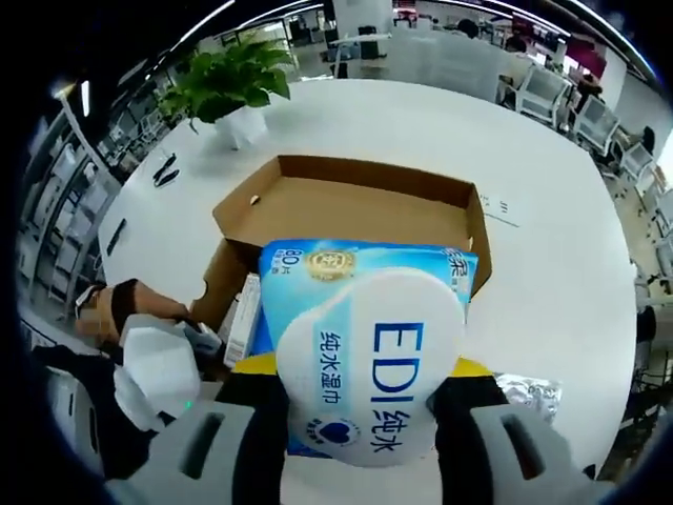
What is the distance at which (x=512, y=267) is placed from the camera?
0.855 feet

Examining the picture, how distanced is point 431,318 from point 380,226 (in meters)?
0.182

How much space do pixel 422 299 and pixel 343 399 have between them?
0.160ft

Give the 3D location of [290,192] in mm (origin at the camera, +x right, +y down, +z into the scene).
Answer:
(-81, -91, 290)

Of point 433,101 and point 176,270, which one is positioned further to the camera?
point 433,101

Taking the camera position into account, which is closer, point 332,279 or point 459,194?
point 332,279

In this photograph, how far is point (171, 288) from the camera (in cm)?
31.9

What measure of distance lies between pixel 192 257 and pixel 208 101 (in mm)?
376

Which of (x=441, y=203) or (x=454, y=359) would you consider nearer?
(x=454, y=359)

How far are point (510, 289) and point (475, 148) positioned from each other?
32.6cm

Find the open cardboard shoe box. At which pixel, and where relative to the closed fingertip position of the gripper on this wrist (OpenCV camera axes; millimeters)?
[358, 205], offset (-1, -119, 138)

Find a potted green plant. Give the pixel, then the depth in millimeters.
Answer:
(226,89), 336 millimeters

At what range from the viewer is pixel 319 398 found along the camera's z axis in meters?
0.074

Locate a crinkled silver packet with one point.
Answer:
[532, 395]

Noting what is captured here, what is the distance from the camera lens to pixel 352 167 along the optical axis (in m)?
0.274

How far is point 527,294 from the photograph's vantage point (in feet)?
0.784

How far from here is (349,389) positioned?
73mm

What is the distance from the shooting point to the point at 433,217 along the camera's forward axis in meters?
0.250

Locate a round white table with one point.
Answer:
(547,263)

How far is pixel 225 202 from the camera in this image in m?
0.249

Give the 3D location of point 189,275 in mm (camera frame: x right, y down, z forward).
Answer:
(-289, 31, 326)
